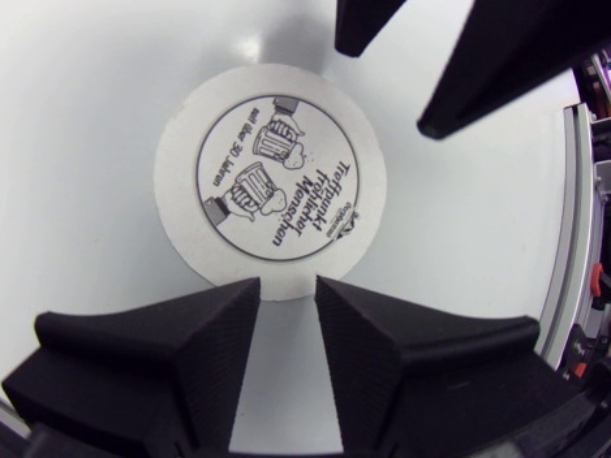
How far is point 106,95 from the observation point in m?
0.094

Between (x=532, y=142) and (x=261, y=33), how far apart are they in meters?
0.247

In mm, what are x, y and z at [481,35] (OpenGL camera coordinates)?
(38, 39, -44)

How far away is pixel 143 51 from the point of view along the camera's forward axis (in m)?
0.099

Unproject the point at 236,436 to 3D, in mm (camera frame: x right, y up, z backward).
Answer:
(-31, -101, -114)

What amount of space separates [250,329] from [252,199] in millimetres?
52

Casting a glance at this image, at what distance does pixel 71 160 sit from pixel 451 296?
0.205 metres

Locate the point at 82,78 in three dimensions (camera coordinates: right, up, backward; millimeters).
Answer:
(-97, 64, -89)

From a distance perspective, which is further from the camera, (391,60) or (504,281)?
(504,281)

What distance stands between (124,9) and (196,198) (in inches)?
4.10

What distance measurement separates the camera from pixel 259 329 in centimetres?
11.8

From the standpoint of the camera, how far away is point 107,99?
94 mm

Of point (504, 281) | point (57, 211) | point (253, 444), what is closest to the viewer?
point (57, 211)

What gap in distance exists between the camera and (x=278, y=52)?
12.1 cm

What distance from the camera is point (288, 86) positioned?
122 mm

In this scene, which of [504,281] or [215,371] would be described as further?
[504,281]

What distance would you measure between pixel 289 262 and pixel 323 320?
28 mm

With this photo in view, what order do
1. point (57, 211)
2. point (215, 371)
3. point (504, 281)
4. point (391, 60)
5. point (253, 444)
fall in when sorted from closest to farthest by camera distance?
point (215, 371), point (57, 211), point (253, 444), point (391, 60), point (504, 281)

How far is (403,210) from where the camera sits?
144 mm

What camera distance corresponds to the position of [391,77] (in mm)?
143

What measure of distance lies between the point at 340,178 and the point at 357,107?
3.8 cm

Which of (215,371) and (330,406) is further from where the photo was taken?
(330,406)

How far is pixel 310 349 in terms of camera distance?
0.415 feet
